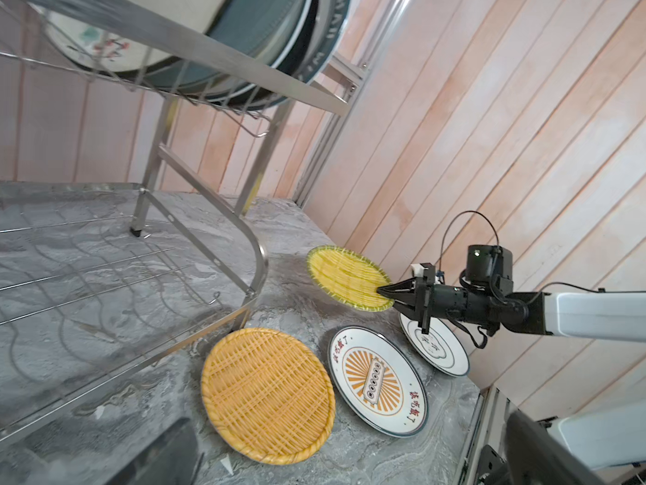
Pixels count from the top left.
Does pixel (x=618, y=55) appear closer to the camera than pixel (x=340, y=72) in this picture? yes
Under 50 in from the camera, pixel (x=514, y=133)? yes
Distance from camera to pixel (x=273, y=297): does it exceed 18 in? yes
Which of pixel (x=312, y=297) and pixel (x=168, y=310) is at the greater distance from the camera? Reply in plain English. Pixel (x=312, y=297) is the more distant one.
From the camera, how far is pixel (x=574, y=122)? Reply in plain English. 24.3 in or so.
